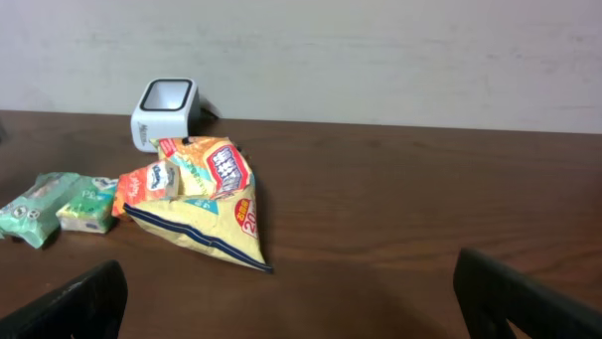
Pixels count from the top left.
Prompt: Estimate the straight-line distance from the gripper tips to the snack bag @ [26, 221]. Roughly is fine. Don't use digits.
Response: Thirty-five centimetres

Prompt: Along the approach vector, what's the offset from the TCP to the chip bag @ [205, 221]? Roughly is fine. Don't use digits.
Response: Sixteen centimetres

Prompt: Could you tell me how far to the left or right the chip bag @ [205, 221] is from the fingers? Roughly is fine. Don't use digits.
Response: Left seven centimetres

